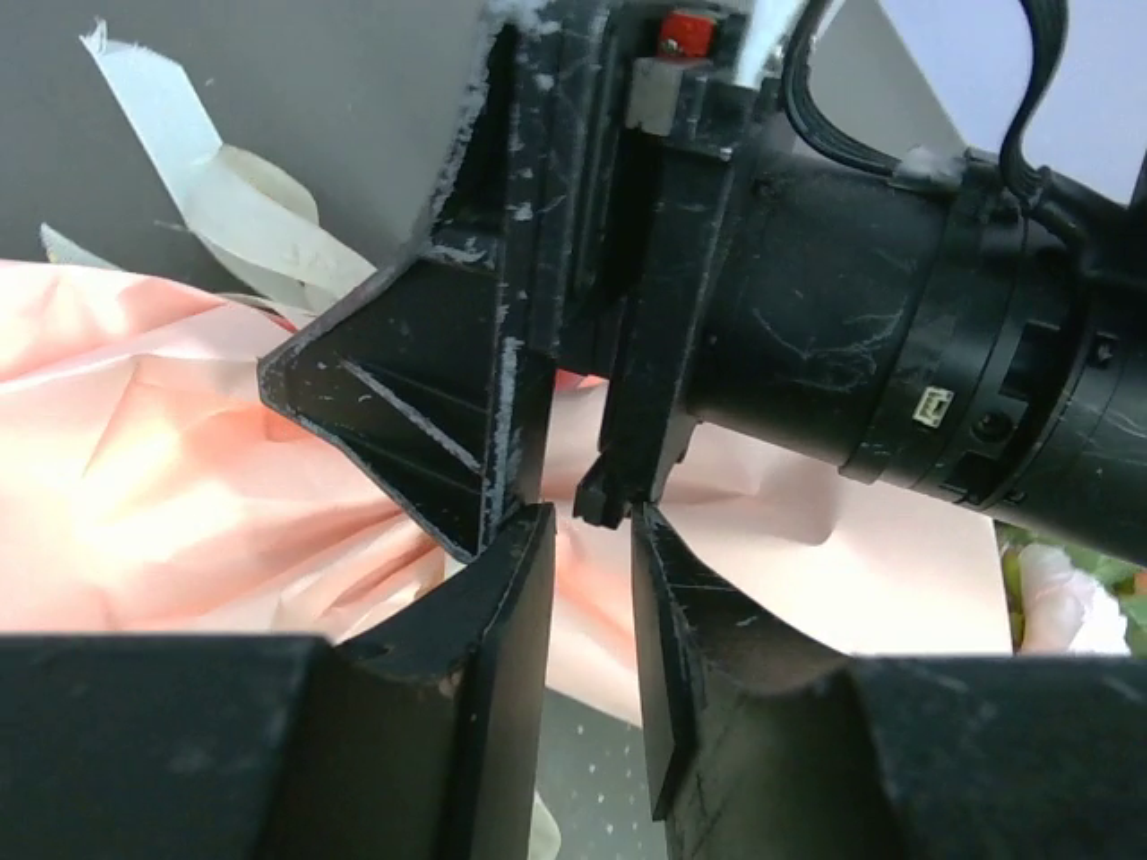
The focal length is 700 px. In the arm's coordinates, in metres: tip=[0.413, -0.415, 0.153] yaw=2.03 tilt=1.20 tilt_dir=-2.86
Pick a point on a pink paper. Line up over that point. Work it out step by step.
Pink paper: at (165, 506)
Where the gripper would land: (449, 571)
Gap right in the picture ≈ -0.089 m
Gap up in the picture ≈ 0.009 m
Picture right, in the arm's axes = (cos(yaw), sin(yaw)) = (cos(2.03), sin(2.03)) = (-0.443, 0.896)
Picture up, in the arm's axes = (-sin(yaw), cos(yaw)) = (-0.896, -0.443)
Move = gap right × picture right + gap up × picture up = -0.089 × (-0.443, 0.896) + 0.009 × (-0.896, -0.443) = (0.031, -0.084) m
Target = tip + move = (0.413, -0.415) + (0.031, -0.084) = (0.444, -0.499) m
Distance to move = √(0.031² + (-0.084)²) = 0.090 m
Lined up before the move (within 0.02 m)? 0.090 ≥ 0.02, so no
